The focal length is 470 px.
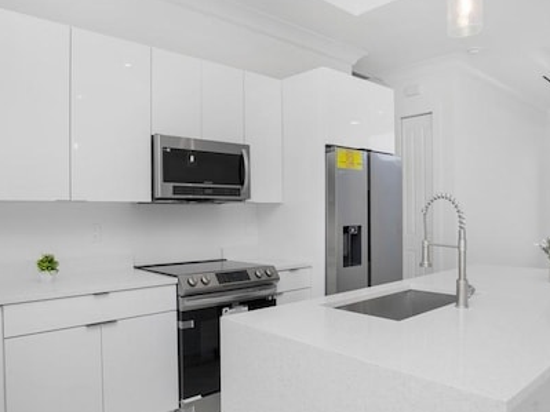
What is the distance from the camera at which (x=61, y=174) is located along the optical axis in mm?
2575

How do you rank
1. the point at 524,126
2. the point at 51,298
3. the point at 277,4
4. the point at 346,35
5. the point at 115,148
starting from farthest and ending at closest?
the point at 524,126 → the point at 346,35 → the point at 277,4 → the point at 115,148 → the point at 51,298

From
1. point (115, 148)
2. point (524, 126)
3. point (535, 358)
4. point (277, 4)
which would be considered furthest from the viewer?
point (524, 126)

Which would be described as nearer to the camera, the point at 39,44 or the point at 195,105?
the point at 39,44

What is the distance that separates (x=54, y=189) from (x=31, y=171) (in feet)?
0.49

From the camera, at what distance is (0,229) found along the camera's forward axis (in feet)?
8.77

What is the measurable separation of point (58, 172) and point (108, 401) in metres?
1.24

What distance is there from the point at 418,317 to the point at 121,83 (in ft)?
6.92

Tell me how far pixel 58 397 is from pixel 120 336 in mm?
396

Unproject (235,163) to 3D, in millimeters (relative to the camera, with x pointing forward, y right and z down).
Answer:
(3285, -279, -296)

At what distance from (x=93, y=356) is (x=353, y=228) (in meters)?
2.06

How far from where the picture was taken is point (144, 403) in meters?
2.57

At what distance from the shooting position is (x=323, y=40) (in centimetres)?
422

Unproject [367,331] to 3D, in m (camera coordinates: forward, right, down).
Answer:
(1.60, 0.31, 0.42)

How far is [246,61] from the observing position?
3.82 metres

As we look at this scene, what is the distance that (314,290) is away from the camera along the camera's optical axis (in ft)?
11.6

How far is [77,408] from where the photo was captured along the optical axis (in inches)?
91.9

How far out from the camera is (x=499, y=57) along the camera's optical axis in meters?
5.00

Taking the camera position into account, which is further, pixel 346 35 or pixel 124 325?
pixel 346 35

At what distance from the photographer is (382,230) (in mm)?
3873

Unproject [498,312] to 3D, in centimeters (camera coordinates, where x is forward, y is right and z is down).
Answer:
(191, 89, 43)

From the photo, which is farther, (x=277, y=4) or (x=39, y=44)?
(x=277, y=4)

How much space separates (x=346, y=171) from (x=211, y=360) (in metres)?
1.68
